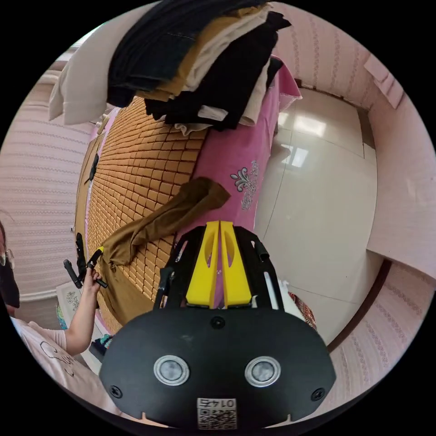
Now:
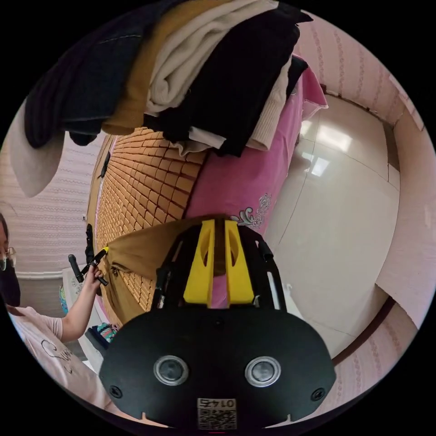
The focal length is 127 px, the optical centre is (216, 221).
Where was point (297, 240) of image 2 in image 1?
[286, 218]
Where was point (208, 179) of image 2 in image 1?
[211, 148]
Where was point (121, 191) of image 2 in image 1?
[117, 184]
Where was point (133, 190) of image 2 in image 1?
[132, 177]
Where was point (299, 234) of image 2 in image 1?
[287, 212]
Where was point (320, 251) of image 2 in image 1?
[310, 226]
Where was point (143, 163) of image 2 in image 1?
[142, 150]
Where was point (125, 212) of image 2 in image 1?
[123, 201]
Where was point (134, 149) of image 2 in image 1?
[130, 142]
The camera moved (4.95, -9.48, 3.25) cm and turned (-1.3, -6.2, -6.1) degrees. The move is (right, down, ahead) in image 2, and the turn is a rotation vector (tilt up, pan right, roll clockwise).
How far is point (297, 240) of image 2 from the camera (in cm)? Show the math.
Match in image 1: (286, 218)
Lens distortion: too large to triangulate
Depth ≈ 66.7 cm
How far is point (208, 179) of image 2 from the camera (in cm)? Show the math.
Match in image 1: (211, 148)
Lens distortion: too large to triangulate
Depth ≈ 23.2 cm
